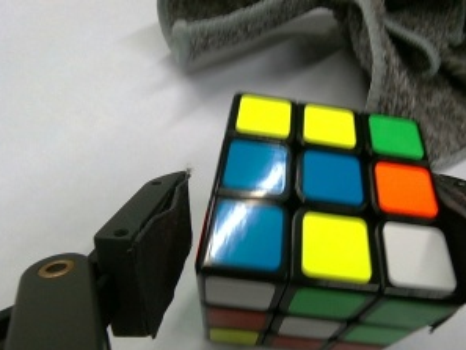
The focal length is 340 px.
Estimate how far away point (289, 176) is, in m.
0.08
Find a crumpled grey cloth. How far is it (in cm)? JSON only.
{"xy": [424, 63], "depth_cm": 17.3}
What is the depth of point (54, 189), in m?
0.14
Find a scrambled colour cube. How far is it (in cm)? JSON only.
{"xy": [324, 228], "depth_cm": 7.2}
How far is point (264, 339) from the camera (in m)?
0.11
